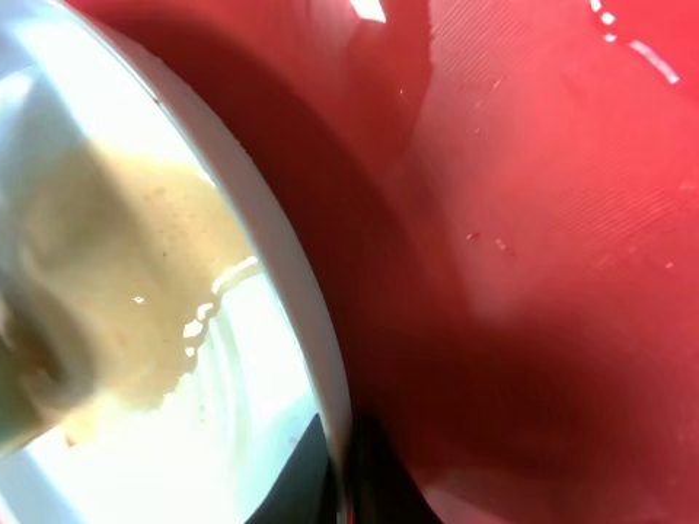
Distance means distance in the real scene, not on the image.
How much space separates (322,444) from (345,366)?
0.070ft

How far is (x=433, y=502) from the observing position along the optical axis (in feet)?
0.305

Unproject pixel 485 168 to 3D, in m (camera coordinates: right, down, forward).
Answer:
(0.020, -0.014, 0.069)

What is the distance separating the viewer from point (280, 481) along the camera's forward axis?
6.5 cm

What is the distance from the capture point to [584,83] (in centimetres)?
5.9

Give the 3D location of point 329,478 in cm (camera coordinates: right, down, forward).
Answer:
(-0.3, 3.2, 7.0)

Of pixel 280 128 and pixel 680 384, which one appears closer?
pixel 680 384

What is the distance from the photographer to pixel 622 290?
0.207 ft

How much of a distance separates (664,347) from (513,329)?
20 mm

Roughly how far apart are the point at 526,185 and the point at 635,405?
0.113 feet

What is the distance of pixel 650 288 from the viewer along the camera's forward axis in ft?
0.201

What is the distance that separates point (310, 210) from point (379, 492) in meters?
0.050

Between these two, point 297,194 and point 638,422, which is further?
point 297,194

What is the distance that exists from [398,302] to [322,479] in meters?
0.032

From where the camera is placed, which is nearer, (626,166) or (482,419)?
(626,166)

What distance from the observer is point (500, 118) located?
0.215 ft

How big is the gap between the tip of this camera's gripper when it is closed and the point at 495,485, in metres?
0.030

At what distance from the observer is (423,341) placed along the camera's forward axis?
84 mm

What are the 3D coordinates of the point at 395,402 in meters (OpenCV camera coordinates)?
(0.009, 0.027, 0.091)

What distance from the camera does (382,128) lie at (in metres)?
0.076

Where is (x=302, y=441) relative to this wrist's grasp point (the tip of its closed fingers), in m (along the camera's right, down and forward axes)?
(-0.007, -0.005, -0.017)

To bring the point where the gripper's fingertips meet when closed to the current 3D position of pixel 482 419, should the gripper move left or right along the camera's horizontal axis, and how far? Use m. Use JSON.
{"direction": "right", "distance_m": 0.024}

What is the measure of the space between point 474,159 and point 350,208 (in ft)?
0.079

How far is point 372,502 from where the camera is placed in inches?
2.38
